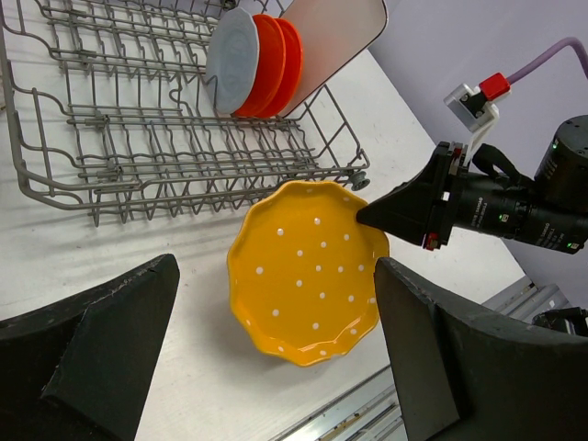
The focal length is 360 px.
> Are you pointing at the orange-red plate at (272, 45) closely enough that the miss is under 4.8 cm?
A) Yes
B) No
B) No
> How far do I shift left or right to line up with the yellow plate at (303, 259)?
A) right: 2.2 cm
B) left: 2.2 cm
A) right: 2.2 cm
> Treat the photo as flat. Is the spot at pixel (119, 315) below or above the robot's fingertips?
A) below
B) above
A) below
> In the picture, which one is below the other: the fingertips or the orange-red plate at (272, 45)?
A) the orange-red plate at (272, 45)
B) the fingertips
B) the fingertips
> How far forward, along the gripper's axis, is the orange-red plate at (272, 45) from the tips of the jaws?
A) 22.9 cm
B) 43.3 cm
B) 43.3 cm
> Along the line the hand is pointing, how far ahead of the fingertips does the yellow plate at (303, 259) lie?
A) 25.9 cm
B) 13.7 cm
B) 13.7 cm
